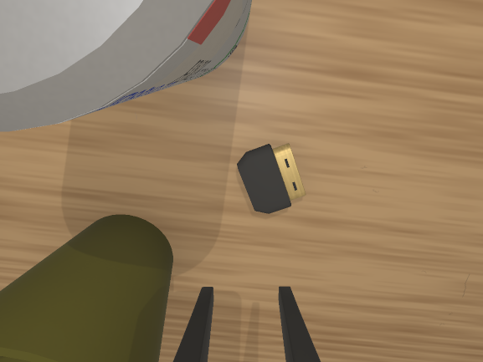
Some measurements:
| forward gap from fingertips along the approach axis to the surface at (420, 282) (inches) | 2.6 |
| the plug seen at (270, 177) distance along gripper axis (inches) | 2.2 |
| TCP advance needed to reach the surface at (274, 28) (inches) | 2.6 |
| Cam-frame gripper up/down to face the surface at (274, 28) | up |
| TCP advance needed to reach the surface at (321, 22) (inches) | 2.6 |
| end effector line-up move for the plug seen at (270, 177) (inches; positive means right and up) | (0.5, 0.9) |
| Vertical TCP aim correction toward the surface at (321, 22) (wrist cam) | up |
